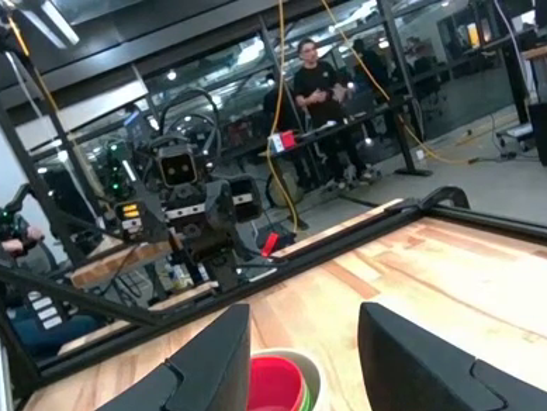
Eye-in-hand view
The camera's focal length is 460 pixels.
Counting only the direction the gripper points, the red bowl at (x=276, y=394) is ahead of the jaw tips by 21.1 cm.
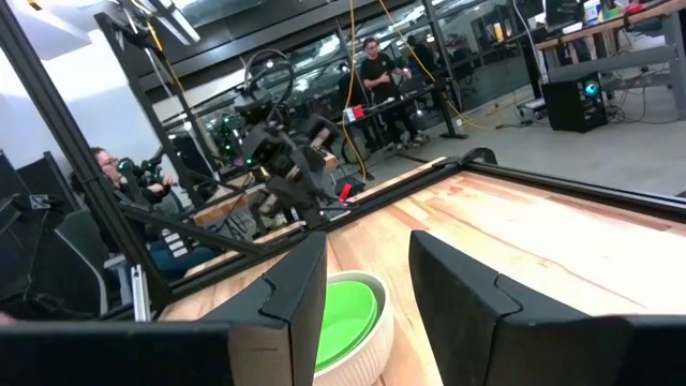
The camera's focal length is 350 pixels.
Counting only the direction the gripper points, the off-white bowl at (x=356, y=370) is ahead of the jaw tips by 12.4 cm.
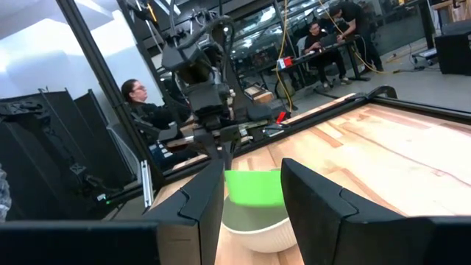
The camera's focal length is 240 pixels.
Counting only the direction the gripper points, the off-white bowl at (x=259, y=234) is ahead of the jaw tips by 12.6 cm.
